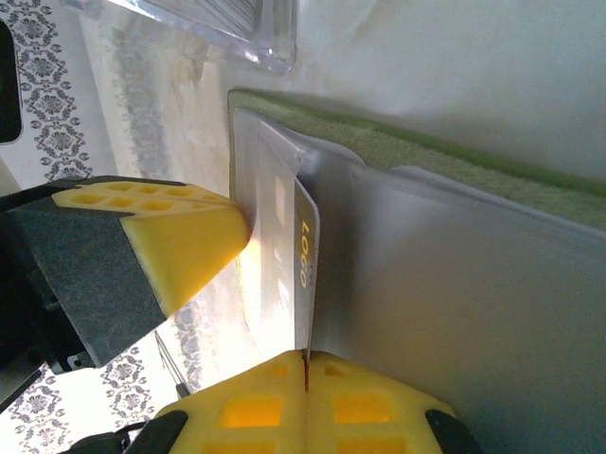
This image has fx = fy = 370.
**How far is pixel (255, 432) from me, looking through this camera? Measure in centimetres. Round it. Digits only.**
6

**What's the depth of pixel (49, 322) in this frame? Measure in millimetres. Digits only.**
126

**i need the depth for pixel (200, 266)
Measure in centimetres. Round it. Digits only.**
12

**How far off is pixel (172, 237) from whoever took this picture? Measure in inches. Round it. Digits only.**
4

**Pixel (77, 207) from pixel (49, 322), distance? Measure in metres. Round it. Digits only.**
0.04

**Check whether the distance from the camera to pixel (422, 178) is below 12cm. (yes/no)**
Yes.

